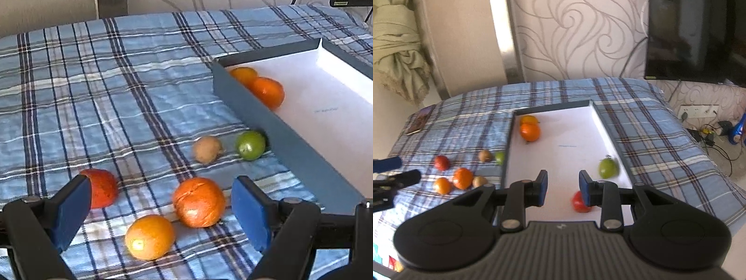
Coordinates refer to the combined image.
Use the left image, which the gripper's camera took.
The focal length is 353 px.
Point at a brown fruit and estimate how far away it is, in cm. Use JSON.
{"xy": [207, 149], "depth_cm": 30.2}
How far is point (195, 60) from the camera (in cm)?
46.0
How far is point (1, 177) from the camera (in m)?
0.29
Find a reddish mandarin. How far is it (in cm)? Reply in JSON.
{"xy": [200, 202], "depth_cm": 24.3}
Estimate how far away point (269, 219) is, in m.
0.10
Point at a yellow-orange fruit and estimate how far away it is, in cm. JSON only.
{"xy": [149, 237], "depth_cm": 22.4}
